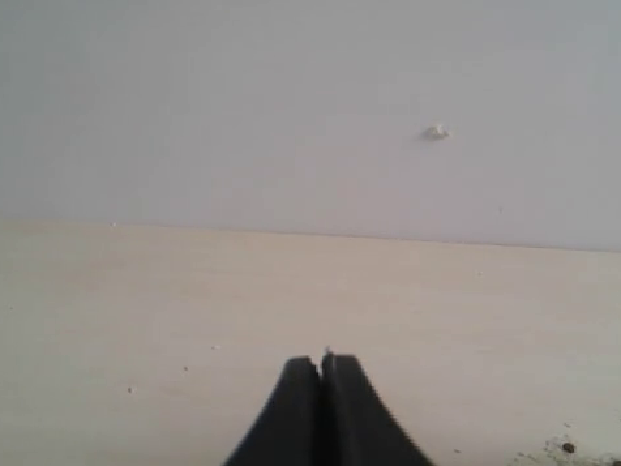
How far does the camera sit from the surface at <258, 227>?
28.4 in.
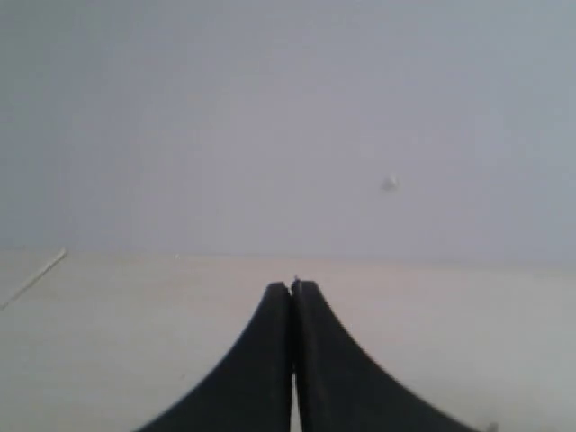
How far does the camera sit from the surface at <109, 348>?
19.7 in.
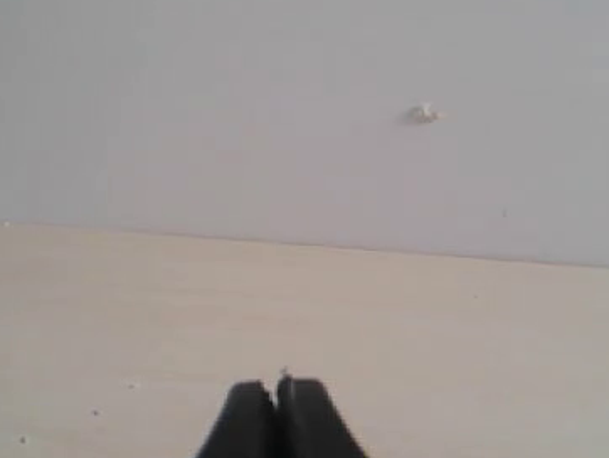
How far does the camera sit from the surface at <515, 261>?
28.8 in.
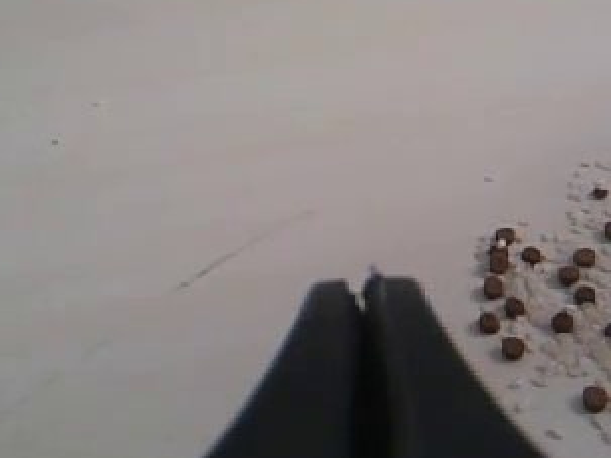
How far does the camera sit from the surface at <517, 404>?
13.0 in.
